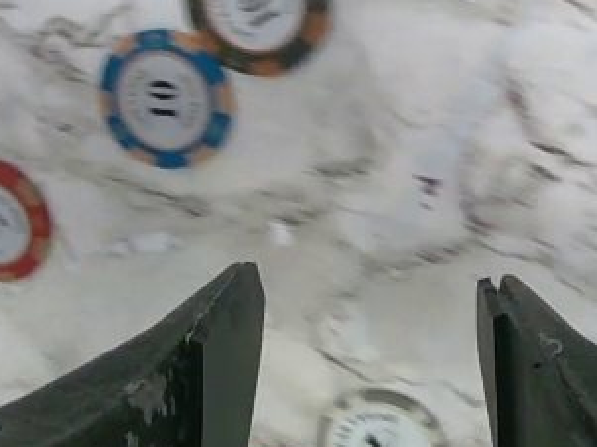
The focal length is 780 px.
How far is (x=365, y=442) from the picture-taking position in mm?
240

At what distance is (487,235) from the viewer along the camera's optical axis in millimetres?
207

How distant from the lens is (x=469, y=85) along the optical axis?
0.642 ft

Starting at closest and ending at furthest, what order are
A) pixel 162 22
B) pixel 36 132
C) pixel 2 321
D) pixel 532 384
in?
pixel 532 384
pixel 162 22
pixel 36 132
pixel 2 321

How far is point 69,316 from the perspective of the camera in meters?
0.261

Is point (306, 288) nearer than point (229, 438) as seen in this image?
No

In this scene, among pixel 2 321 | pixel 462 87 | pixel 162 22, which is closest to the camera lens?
pixel 462 87

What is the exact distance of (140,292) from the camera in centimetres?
25.0

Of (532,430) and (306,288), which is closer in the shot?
(532,430)

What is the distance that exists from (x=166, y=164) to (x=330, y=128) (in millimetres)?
51

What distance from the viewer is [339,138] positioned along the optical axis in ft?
0.696

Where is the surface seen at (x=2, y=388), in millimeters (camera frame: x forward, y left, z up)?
(280, 100, -56)

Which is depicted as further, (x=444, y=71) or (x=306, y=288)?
(x=306, y=288)

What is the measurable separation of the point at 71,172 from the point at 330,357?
96 millimetres

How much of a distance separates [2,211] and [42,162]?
0.022 m

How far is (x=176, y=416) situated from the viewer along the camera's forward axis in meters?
0.100

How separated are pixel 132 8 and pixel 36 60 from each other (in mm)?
36

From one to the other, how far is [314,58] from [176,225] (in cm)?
6.8

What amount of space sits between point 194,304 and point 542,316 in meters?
0.057

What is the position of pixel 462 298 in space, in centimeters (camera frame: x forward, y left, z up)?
(21.6, -4.6, -2.1)

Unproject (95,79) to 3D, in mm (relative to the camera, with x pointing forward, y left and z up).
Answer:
(230, 58, 42)

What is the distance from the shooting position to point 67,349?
0.266m

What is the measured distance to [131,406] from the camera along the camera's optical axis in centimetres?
8.9
